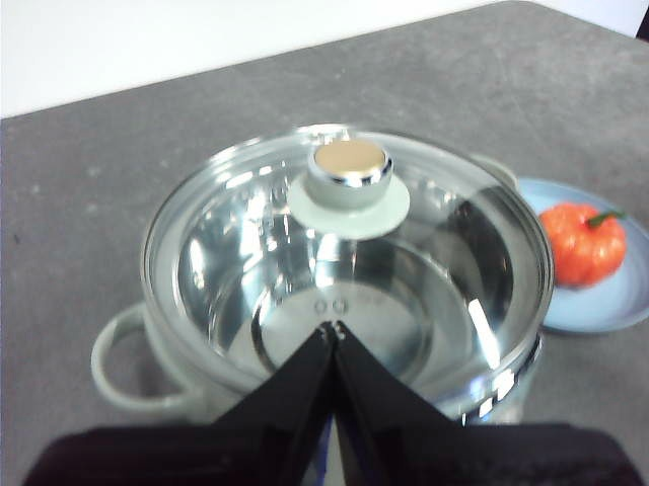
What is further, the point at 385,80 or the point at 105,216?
the point at 385,80

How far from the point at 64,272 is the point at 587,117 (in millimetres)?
692

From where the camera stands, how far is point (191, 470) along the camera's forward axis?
5.2cm

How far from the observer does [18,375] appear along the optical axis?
36.9cm

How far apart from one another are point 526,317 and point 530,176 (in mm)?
365

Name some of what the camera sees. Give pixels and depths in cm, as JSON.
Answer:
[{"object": "lid", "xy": [350, 187], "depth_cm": 22.9}]

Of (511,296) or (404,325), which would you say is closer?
(511,296)

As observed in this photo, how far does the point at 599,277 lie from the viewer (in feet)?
1.30

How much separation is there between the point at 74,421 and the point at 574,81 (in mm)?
811

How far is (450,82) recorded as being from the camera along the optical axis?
745 mm

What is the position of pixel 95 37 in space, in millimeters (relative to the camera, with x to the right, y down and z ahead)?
(-342, -298, 669)

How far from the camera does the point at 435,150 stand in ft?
1.14

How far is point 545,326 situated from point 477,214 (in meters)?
0.15

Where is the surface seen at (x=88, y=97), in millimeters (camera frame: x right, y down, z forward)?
(-373, -224, 709)

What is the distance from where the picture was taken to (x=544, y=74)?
0.76 m

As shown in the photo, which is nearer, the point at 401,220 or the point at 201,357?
the point at 201,357

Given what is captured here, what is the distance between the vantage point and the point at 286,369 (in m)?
0.10

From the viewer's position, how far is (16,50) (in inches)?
24.58
